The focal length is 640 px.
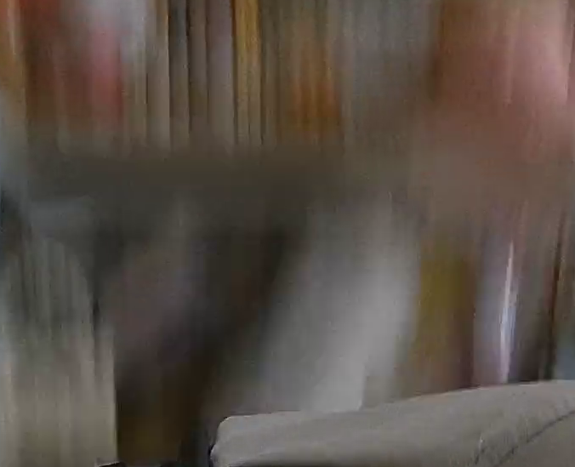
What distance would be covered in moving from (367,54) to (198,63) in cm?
16.4

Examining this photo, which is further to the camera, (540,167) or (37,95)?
(540,167)

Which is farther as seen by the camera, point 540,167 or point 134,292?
point 540,167

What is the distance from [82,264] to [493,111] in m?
0.410

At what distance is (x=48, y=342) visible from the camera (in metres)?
0.498

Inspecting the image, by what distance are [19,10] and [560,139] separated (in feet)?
1.764

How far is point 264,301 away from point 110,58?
264mm

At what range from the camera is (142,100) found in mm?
562

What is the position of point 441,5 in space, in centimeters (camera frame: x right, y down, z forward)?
(16.2, -23.6, 61.9)

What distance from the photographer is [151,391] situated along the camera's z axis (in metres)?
0.522

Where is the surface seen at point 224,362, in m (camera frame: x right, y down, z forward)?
(-0.053, 0.112, 0.542)

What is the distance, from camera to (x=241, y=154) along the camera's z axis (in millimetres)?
572

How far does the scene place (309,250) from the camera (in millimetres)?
574

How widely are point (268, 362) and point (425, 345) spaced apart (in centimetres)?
14.7

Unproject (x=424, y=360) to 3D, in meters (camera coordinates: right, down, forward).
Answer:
(0.128, 0.114, 0.570)

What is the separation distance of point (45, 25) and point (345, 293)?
1.204 ft

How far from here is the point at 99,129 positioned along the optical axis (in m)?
0.549

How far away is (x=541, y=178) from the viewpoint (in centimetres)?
60.0

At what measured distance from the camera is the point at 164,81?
1.870ft

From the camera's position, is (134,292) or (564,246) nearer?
(134,292)

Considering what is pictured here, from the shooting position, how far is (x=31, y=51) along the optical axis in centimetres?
53.7
